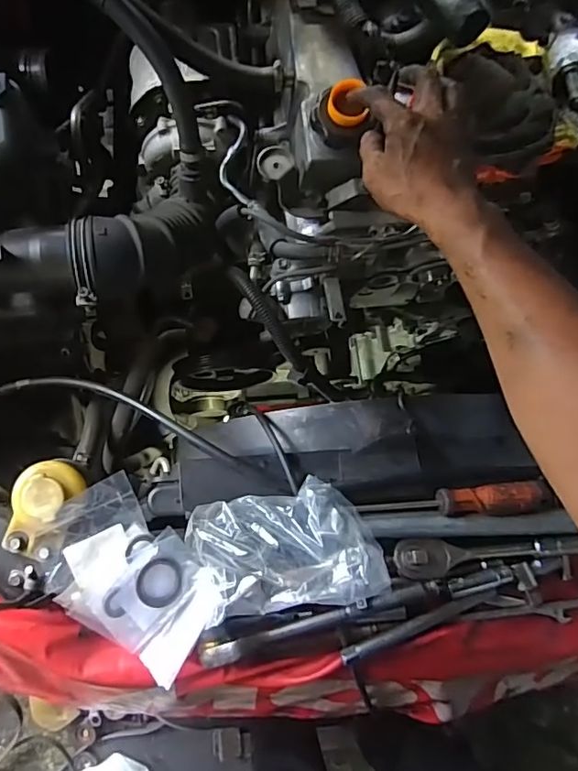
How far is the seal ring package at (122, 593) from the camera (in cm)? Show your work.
Endpoints: (61, 509), (189, 655)
Actual size ≈ 19.1 cm
Size in the image = √((189 - 61)² + (655 - 509)²) = 194 px
Focal length ≈ 530 px
Depth = focal length × actual size / size in the image = 530 × 19.1 / 194 = 52.2 cm
